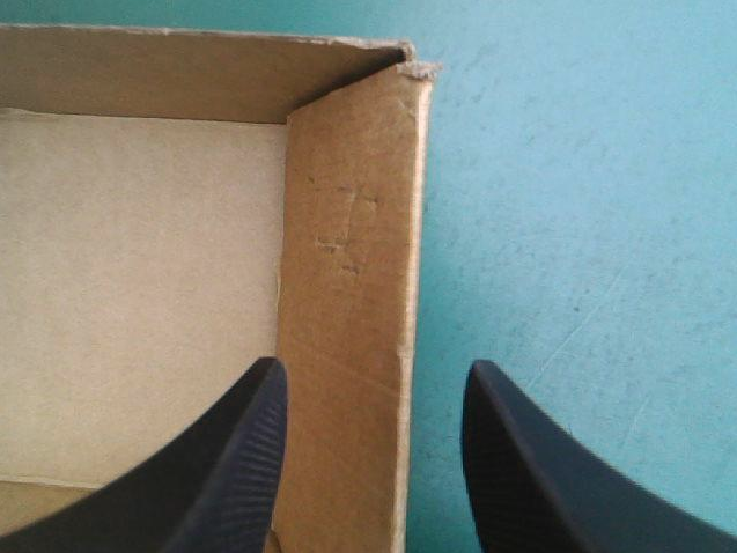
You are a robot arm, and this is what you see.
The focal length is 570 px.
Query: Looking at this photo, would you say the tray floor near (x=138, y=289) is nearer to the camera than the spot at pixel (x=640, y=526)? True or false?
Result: False.
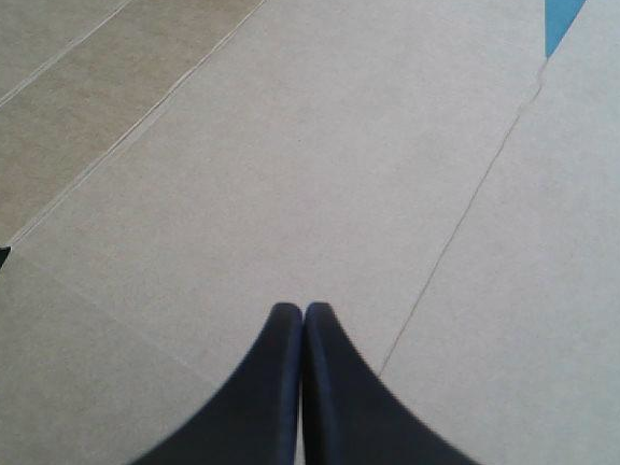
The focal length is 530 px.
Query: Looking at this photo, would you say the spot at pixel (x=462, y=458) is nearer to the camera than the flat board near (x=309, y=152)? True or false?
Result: True.
